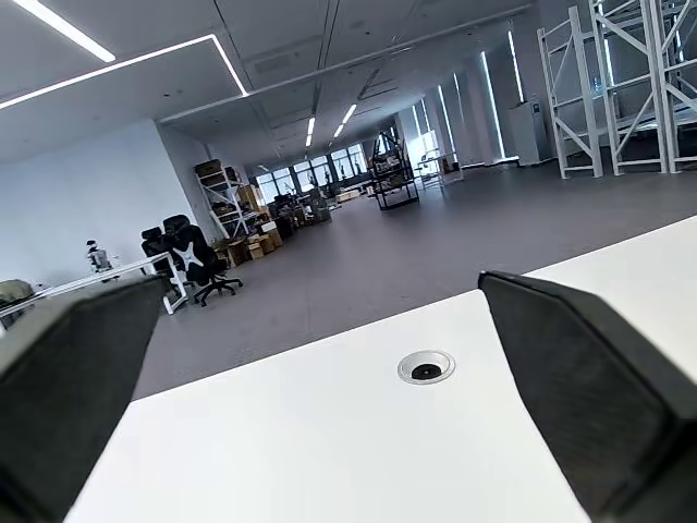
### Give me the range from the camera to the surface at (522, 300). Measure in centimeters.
I'd estimate 7.8 cm.

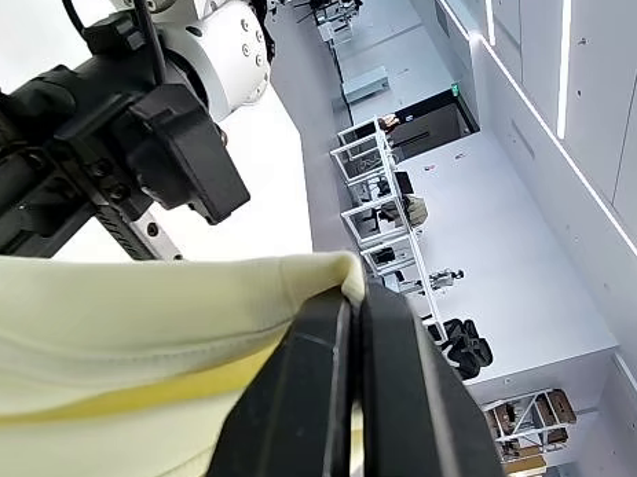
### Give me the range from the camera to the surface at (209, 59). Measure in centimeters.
I'd estimate 22.6 cm.

